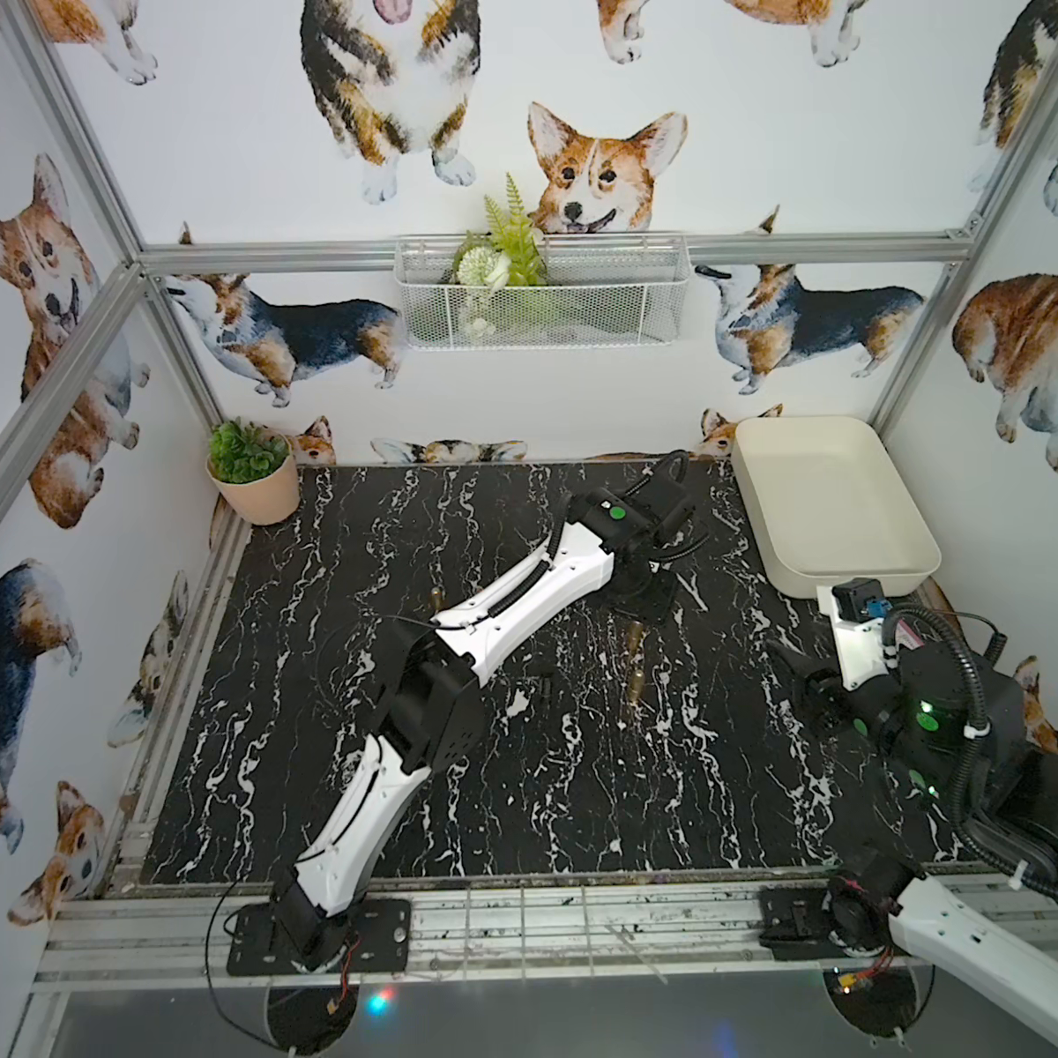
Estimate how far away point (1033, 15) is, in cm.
76.1
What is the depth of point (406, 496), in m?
1.20
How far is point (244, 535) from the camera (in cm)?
115.1
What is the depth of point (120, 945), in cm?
76.3
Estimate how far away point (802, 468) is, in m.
1.13
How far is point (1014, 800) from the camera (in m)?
0.46
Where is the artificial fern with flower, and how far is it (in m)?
(504, 256), 0.832 m
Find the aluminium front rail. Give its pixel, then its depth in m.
(690, 935), 0.757 m
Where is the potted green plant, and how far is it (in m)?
(253, 464), 1.055 m
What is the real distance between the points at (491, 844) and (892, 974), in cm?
47.1
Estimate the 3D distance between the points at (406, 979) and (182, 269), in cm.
97.9
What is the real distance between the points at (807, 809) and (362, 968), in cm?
56.7
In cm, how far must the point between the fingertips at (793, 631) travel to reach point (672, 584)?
15.9
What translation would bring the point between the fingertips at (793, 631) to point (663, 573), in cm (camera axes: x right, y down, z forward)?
-10.4, -4.9, 13.0
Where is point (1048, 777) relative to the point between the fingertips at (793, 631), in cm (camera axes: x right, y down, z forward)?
9.5, 6.7, -20.7
